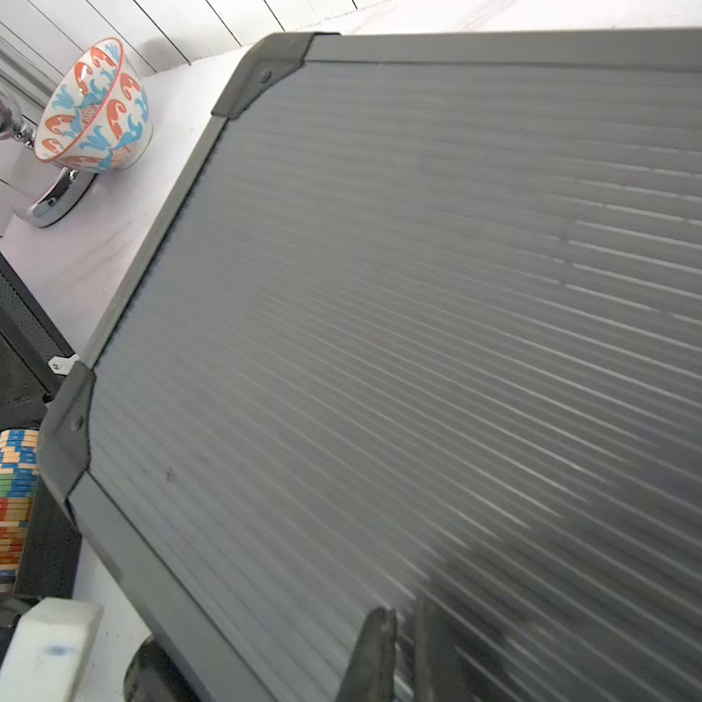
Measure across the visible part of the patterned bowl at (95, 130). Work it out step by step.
True span ≈ 10.2 cm
Opposite edges: (72, 167), (131, 67)
Span in pixels = √((131 - 72)² + (167 - 67)²) = 116 px
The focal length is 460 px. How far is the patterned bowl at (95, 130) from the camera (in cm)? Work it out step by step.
Depth = focal length × true span / span in pixels = 460 × 10.2 / 116 = 40.4 cm
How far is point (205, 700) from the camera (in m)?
0.124
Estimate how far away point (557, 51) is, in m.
0.133
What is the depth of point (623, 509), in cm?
9.5
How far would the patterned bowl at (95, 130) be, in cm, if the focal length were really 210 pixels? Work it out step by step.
Depth = focal length × true span / span in pixels = 210 × 10.2 / 116 = 18.5 cm
